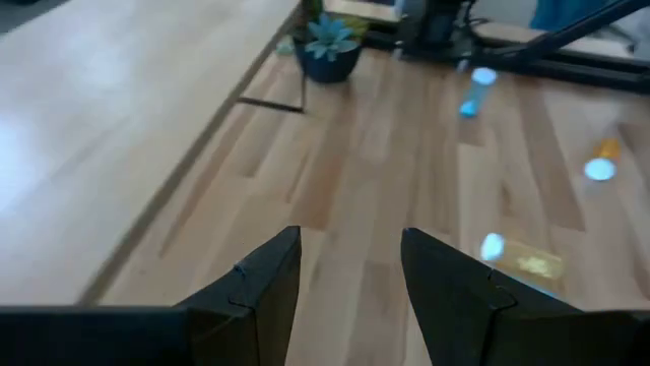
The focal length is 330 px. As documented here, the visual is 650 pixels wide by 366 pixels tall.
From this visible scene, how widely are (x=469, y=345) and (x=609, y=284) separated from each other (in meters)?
0.335

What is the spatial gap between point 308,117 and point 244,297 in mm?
391

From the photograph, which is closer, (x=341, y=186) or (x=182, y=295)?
(x=182, y=295)

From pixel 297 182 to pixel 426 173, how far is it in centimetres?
14.9

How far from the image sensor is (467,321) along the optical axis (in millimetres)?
68

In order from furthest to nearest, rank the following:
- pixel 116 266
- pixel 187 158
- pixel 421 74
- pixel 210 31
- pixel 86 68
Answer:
pixel 421 74
pixel 210 31
pixel 86 68
pixel 187 158
pixel 116 266

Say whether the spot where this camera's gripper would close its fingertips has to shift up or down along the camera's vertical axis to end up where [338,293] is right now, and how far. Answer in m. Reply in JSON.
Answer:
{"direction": "down", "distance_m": 0.074}

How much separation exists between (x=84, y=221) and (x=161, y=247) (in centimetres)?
16.2

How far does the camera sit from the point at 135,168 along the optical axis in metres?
0.173

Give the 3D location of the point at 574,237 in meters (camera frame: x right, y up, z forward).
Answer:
(0.253, -0.053, 0.333)

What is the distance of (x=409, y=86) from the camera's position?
0.495 meters

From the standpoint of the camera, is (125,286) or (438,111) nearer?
(125,286)

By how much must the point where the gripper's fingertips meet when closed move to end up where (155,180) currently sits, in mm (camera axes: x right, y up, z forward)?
(-98, 22, 58)

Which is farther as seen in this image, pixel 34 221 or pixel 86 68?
pixel 86 68

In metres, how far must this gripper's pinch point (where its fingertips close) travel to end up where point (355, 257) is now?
0.204

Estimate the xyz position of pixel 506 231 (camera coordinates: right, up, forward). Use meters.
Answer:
(0.183, -0.046, 0.335)

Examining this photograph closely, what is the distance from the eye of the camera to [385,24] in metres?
0.588

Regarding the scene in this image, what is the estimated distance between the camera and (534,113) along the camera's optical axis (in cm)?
46.9

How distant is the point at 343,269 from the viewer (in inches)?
11.72

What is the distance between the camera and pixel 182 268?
0.950 feet

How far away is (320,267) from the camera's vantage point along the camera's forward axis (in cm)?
29.8

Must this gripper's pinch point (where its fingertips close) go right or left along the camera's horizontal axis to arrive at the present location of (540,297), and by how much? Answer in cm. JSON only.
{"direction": "right", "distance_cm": 3.1}

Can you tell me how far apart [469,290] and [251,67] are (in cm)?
22.5

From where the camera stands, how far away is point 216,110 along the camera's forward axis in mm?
207

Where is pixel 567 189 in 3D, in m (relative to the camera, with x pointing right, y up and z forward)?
(0.277, -0.004, 0.376)

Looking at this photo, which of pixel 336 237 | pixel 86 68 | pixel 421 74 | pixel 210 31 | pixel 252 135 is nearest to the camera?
pixel 86 68
